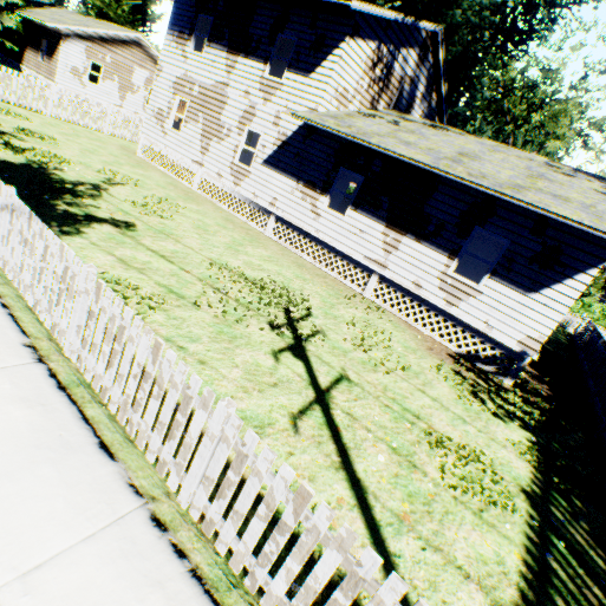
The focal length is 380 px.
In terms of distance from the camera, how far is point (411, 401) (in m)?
7.78

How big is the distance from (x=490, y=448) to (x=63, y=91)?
2438cm

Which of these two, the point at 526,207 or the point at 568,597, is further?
the point at 526,207

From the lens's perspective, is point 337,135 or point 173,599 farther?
point 337,135

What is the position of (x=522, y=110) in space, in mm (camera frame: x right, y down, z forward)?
(20688, -18235, 37102)

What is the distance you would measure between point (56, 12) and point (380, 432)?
41.1 metres

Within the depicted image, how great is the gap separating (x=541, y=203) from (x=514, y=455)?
19.9 feet

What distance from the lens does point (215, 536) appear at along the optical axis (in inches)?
138

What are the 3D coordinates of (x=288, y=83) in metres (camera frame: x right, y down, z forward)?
(-0.58, -8.42, 14.48)

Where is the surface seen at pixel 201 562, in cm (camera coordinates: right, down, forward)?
(-86, 219, 314)

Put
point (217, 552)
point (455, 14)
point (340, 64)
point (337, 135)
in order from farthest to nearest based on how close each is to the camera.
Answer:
point (455, 14) > point (340, 64) > point (337, 135) > point (217, 552)

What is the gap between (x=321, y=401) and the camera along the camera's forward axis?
20.8ft

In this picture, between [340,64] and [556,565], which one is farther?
[340,64]

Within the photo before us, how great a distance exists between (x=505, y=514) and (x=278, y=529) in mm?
4455

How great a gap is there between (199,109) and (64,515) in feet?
58.9

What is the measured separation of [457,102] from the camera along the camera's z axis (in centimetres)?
3070

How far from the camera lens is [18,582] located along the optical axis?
8.16 feet

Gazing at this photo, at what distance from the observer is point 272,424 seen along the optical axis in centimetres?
527

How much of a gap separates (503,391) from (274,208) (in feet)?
33.4

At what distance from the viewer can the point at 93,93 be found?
92.8 ft

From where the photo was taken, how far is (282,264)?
42.2 feet

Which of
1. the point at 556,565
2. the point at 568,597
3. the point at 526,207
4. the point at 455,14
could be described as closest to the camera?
the point at 568,597

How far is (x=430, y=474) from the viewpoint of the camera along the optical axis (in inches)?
230
